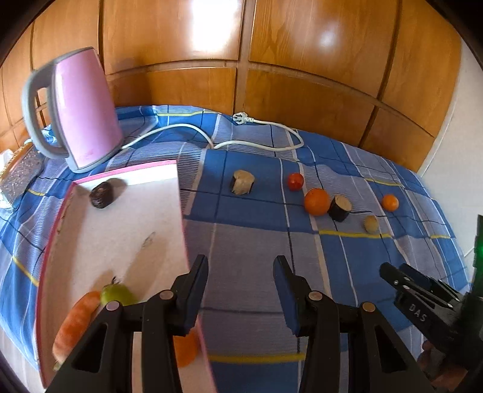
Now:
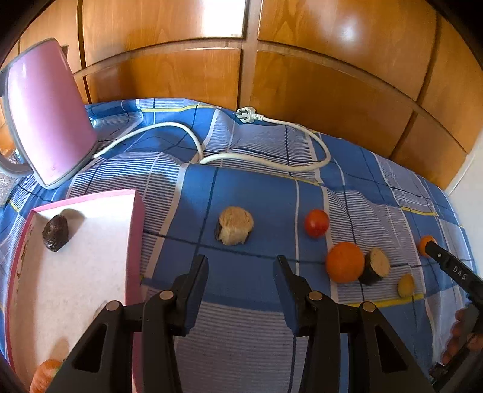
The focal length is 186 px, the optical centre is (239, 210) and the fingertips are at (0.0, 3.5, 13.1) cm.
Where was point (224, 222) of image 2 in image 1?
[237, 177]
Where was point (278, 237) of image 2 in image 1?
[271, 190]
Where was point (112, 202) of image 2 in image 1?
[155, 170]
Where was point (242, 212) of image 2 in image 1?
[247, 173]
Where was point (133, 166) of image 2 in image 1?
[163, 150]
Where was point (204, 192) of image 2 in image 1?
[219, 165]
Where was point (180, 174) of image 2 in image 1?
[202, 154]
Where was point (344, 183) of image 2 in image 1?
[315, 160]
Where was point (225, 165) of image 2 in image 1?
[230, 149]
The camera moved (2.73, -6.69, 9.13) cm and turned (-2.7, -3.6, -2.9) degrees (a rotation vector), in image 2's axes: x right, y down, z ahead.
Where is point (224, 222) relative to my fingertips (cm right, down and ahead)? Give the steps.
Same point in image 1: (237, 177)
Lens distortion: small
Without the rotation = (237, 177) rotated by (2.7, 3.6, 2.9) degrees = (251, 168)
Disparity in y = 168 − 222 = -54 px
Pixels from centre = 168 − 210 = -42 px
Depth = (focal length × move down − pixels from centre × move ahead) ÷ disparity = (186 × (-6.69) − (-42) × 9.13) ÷ (-54) = (-1244.34 − (-383.46)) ÷ (-54) = -860.88 ÷ (-54) = 15.9 cm
Right of the camera = (x − centre x) × depth ÷ focal length = (224 − 239) × 15.9 ÷ 186 = -1.3 cm
Down from the camera = (y − centre y) × depth ÷ focal length = (222 − 210) × 15.9 ÷ 186 = 1.0 cm
Offset = (right, down, depth) − fingertips = (-1.3, 1.0, 15.9) − (0.0, 3.5, 13.1) = (-1.3, -2.5, 2.8) cm
Between the fingers? no
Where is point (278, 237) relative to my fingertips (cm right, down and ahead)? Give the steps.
Same point in image 1: (271, 190)
Lens distortion: small
Without the rotation = (271, 190) rotated by (2.7, 3.6, 2.9) degrees = (285, 183)
Disparity in y = 183 − 237 = -54 px
Pixels from centre = 183 − 210 = -27 px
Depth = (focal length × move down − pixels from centre × move ahead) ÷ disparity = (186 × (-6.69) − (-27) × 9.13) ÷ (-54) = (-1244.34 − (-246.51)) ÷ (-54) = -997.83 ÷ (-54) = 18.5 cm
Right of the camera = (x − centre x) × depth ÷ focal length = (278 − 239) × 18.5 ÷ 186 = 3.9 cm
Down from the camera = (y − centre y) × depth ÷ focal length = (237 − 210) × 18.5 ÷ 186 = 2.7 cm
Offset = (right, down, depth) − fingertips = (3.9, 2.7, 18.5) − (0.0, 3.5, 13.1) = (3.9, -0.8, 5.4) cm
Between the fingers? no
